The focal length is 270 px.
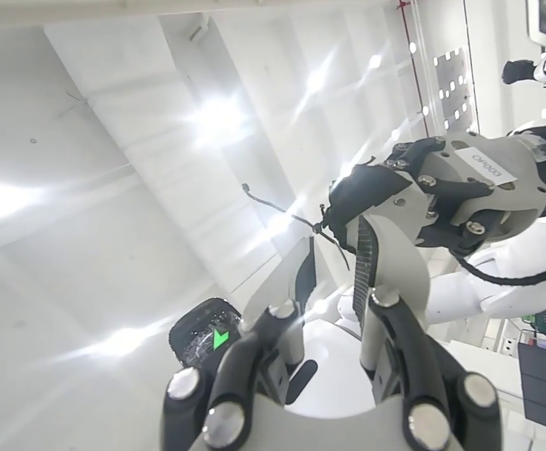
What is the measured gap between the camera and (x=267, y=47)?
468.2 cm

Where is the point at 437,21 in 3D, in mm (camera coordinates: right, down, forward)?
(3682, -4566, 5534)

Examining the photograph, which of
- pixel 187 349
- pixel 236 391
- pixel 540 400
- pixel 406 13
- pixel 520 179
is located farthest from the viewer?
pixel 406 13

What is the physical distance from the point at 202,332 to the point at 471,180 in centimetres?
63.5

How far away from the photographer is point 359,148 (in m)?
5.678

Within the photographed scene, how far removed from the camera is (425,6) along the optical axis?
222.30 inches

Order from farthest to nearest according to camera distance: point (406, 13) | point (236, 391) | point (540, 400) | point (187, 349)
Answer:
point (406, 13) → point (540, 400) → point (187, 349) → point (236, 391)

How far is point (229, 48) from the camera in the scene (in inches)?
173.49

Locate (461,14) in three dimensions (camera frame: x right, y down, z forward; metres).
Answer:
(3.972, -4.458, 5.113)

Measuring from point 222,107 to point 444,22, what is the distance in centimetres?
529.9

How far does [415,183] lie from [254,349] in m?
0.100

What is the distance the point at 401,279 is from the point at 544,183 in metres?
0.127

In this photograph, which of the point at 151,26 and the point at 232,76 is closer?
the point at 151,26

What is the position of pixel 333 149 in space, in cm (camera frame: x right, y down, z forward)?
(125.8, -153.8, 538.9)

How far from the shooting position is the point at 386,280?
9.0 centimetres

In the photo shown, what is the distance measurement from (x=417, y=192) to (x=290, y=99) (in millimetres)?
5317

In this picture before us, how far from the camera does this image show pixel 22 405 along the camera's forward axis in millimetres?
3646

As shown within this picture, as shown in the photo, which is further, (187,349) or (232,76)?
(232,76)

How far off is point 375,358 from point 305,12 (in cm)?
617.4

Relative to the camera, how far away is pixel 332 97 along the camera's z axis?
17.285 ft

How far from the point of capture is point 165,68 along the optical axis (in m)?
3.969

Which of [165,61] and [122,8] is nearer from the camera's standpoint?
[122,8]

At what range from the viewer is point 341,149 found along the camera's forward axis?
5462mm
